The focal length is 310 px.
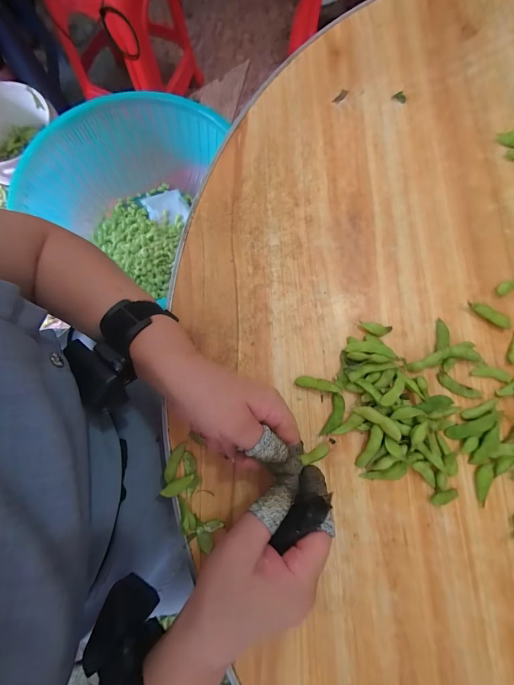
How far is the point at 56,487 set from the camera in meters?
0.204

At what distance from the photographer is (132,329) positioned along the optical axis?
0.843 feet

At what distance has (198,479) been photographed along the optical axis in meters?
0.296

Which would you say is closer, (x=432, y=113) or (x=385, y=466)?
(x=385, y=466)

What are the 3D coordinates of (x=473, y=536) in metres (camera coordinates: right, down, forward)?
(0.202, 0.182, 0.290)

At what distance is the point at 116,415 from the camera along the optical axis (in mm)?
334

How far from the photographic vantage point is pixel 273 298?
338mm

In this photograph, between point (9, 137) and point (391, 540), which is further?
point (9, 137)

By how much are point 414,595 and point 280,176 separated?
17.62 inches

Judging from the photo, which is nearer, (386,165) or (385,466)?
(385,466)

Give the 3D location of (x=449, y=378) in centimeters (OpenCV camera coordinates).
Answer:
(19.6, 3.6, 31.6)

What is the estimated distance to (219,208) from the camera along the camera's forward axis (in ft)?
1.181

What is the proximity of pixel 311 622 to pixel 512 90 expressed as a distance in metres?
0.640

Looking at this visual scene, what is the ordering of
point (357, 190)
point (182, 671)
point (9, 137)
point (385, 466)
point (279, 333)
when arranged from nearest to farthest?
point (182, 671) < point (385, 466) < point (279, 333) < point (357, 190) < point (9, 137)

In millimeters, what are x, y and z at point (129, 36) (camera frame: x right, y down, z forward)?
(-373, -898, 909)

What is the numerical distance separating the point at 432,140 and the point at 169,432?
1.510 ft

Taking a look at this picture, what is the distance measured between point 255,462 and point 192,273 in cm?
21.0

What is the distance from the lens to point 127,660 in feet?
0.677

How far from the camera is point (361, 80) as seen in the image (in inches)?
15.56

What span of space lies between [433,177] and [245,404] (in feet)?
1.157

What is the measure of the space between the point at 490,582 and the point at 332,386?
0.731 ft

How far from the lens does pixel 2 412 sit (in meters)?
0.187

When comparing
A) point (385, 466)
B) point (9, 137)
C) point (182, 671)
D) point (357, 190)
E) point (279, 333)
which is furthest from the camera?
point (9, 137)
